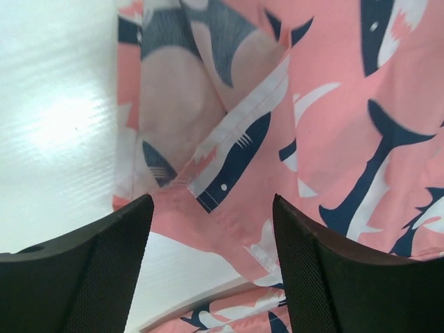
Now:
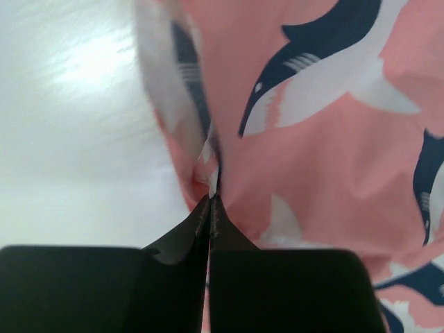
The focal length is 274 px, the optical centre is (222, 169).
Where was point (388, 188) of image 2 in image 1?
hidden
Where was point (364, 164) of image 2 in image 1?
hidden
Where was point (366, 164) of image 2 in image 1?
hidden
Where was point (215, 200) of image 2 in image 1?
on the gripper
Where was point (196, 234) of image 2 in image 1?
on the gripper
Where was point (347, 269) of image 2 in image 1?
on the gripper
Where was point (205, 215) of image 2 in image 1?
on the gripper
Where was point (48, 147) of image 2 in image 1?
hidden
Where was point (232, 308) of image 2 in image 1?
on the gripper
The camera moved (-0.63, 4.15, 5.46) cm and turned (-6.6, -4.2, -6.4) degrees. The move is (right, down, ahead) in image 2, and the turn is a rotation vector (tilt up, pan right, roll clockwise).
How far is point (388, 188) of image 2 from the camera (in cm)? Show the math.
In image 1: hidden, so can't triangulate
Depth by eye: about 17.3 cm
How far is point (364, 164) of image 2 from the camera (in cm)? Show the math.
In image 1: hidden, so can't triangulate
Depth by eye: about 16.3 cm
